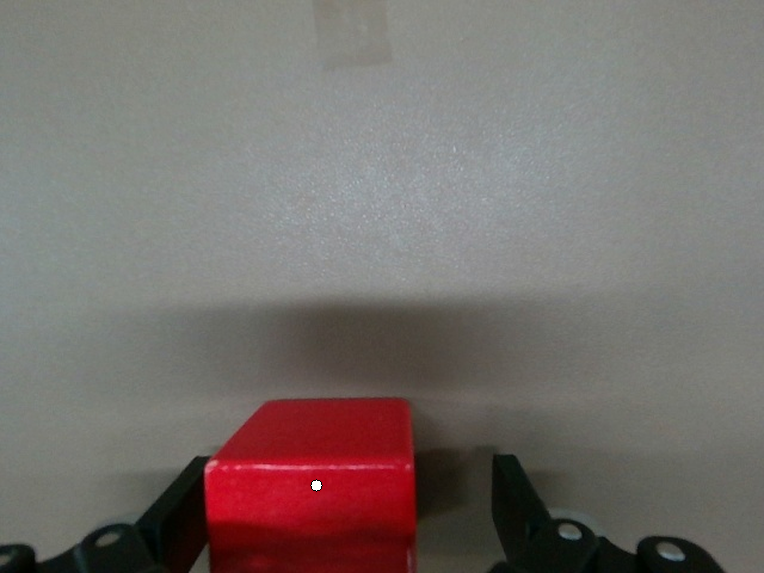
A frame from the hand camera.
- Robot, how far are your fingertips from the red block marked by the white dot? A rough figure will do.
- About 6 centimeters straight-line.
